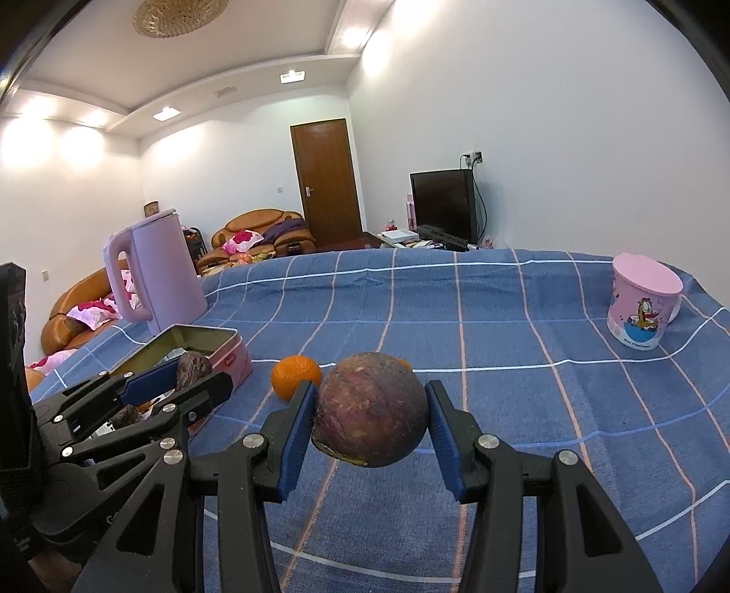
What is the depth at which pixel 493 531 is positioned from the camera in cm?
4.1

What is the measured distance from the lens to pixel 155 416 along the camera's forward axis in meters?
0.093

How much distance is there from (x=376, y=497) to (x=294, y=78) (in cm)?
451.5

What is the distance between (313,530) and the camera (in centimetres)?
12.8

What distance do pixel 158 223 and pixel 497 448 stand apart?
531mm

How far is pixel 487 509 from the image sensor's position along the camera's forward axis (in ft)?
0.156

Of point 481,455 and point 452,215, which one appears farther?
point 452,215

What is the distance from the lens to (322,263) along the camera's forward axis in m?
0.433

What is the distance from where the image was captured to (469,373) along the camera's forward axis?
0.241 m

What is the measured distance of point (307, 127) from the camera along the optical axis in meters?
3.546

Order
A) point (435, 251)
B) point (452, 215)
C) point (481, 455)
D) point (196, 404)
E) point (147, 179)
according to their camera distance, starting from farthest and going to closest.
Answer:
point (147, 179) > point (452, 215) > point (435, 251) > point (196, 404) > point (481, 455)

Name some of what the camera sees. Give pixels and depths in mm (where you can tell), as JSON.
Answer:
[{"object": "pink cartoon cup", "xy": [643, 308]}, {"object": "blue checked tablecloth", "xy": [501, 329], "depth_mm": 296}, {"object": "rounder purple-brown passion fruit", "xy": [371, 415], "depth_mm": 92}]

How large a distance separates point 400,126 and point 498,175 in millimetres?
1412

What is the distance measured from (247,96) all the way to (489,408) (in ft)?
15.737

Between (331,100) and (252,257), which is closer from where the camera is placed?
(252,257)

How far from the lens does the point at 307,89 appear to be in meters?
3.262

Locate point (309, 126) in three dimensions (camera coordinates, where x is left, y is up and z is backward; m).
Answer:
(0.904, 2.892, -3.544)

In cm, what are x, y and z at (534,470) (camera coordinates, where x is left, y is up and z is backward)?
(-4.9, -4.5, -6.1)
